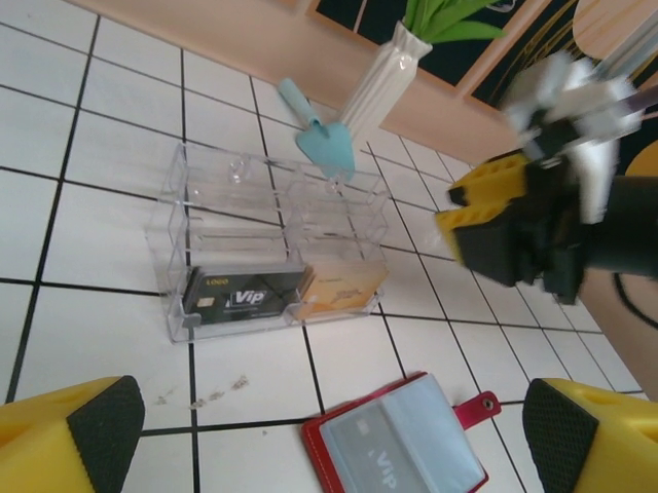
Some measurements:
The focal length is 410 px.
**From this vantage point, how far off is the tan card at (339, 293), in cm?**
36.1 centimeters.

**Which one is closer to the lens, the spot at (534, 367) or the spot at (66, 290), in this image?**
The spot at (66, 290).

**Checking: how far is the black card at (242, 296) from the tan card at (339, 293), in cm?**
9.5 centimeters.

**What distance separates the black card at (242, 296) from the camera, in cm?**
30.2 centimeters.

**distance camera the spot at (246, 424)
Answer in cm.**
27.8 centimeters.

